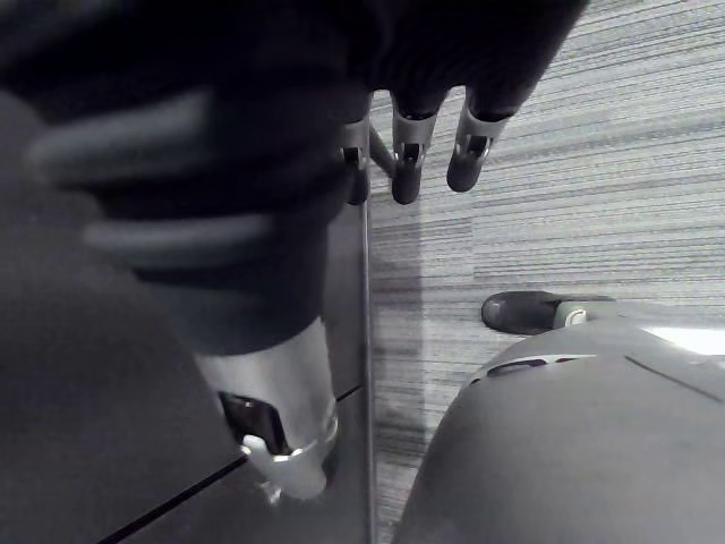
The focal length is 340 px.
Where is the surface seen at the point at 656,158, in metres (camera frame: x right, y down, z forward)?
(0.430, -0.181, 0.479)

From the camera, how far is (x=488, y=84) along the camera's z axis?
0.085 m

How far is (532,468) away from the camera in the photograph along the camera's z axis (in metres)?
0.070

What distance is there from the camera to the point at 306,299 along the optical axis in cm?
6.0

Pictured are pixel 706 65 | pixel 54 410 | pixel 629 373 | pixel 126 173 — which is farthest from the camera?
pixel 706 65

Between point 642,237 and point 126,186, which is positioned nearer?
point 126,186

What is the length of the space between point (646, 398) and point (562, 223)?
511 millimetres

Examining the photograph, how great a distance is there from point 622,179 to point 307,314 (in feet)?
1.998

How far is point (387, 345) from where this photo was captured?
0.619 meters

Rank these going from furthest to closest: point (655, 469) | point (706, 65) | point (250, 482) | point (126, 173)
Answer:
point (706, 65)
point (250, 482)
point (655, 469)
point (126, 173)

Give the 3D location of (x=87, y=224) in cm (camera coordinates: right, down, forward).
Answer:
(-11.2, -2.6, 14.4)

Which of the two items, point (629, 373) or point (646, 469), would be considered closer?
point (646, 469)

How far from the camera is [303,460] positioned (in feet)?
0.228

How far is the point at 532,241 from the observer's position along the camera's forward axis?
0.535 m

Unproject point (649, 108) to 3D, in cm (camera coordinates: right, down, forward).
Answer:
(42.6, -25.5, 48.3)

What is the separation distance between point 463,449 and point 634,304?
0.549 metres

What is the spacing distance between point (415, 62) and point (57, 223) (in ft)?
0.481

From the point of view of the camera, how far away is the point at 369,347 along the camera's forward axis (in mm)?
522

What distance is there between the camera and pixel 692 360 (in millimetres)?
107

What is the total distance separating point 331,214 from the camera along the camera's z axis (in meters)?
0.062

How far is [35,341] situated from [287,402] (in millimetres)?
124

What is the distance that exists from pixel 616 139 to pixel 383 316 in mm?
446

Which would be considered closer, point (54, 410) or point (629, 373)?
point (629, 373)
